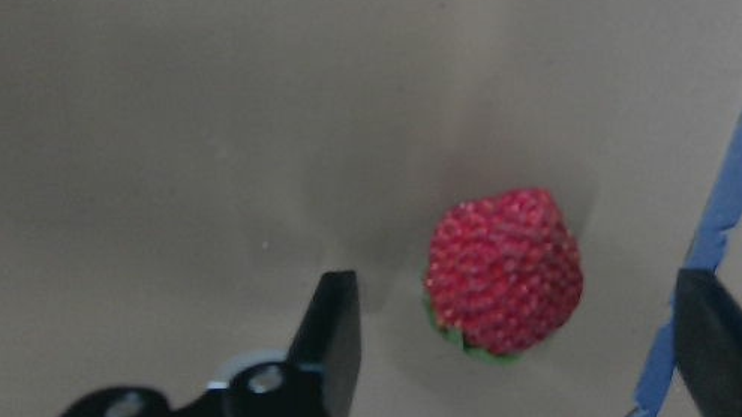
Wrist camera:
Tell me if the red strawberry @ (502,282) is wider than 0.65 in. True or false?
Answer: True
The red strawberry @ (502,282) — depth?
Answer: Around 129 mm
